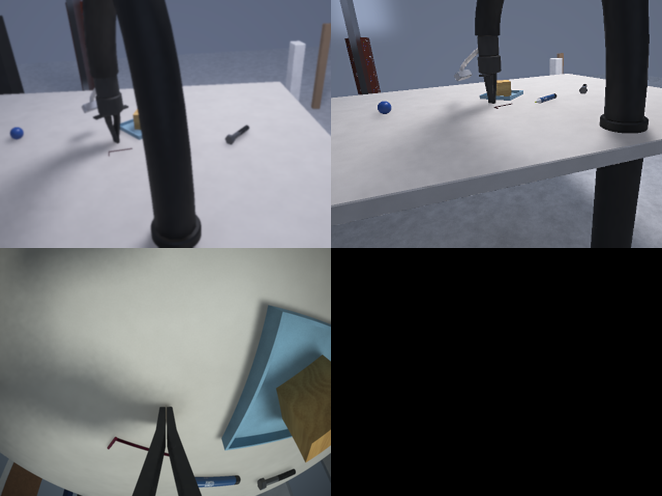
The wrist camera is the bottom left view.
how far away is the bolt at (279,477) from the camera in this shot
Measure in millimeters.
About 247 millimeters
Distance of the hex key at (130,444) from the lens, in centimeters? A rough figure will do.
About 14 centimeters
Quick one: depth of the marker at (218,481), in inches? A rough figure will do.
About 8 inches
